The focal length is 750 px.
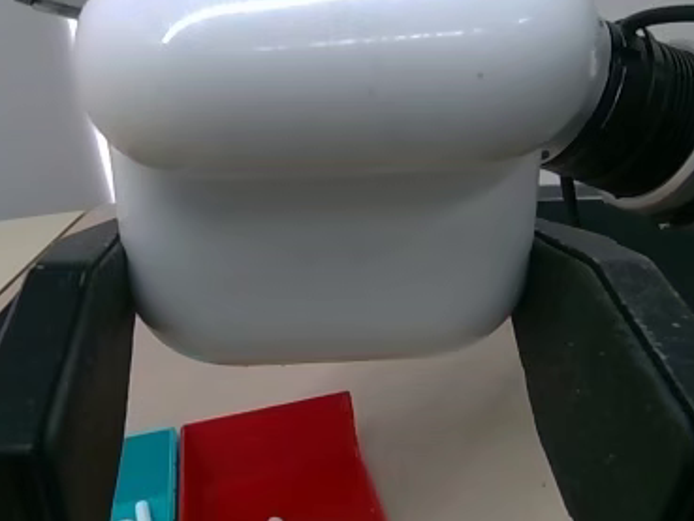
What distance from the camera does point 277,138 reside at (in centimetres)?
7.0

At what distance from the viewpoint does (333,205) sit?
8.3 centimetres

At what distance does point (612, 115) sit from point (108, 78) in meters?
0.226

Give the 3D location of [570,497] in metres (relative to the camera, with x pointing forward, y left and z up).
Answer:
(0.083, -0.023, -0.025)

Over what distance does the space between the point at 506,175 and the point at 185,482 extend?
221 millimetres

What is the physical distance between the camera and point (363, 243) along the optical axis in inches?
3.36

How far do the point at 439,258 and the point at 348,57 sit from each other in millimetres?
29

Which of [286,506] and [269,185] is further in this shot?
[286,506]

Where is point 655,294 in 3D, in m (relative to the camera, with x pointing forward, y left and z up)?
(0.077, -0.030, -0.003)

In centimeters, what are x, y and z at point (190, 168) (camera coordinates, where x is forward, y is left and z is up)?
(7.3, 1.6, 0.9)

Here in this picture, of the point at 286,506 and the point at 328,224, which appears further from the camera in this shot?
the point at 286,506

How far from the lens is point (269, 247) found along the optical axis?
8.4cm

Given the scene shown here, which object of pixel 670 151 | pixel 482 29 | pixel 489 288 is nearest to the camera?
pixel 482 29

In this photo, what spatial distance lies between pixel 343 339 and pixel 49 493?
0.041 m

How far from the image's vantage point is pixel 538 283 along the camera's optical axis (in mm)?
92

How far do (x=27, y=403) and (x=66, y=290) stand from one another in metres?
0.016

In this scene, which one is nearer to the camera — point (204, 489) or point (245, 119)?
point (245, 119)

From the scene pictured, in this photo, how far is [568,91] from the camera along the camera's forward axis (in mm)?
73

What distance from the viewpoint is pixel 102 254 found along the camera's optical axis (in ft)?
0.270

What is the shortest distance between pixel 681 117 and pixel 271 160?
23.1cm

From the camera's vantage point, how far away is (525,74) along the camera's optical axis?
0.069 metres

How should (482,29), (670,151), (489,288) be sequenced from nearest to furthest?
(482,29)
(489,288)
(670,151)

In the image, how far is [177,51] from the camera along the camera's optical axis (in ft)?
0.217
